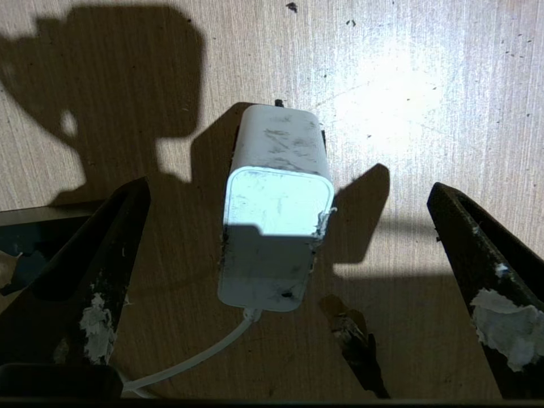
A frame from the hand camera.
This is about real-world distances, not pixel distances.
The distance separating the spot at pixel (453, 362) and the spot at pixel (85, 159) is roughly 209 millimeters.
The picture puts the spot at pixel (447, 200) at a depth of 118 millimeters.
The spot at pixel (516, 279) has a depth from the camera of 86 millimeters.
The distance of the spot at pixel (516, 279) from the spot at pixel (173, 90) is about 136 millimeters.
The estimated depth of the spot at pixel (3, 263) from the camera is 175 millimeters.
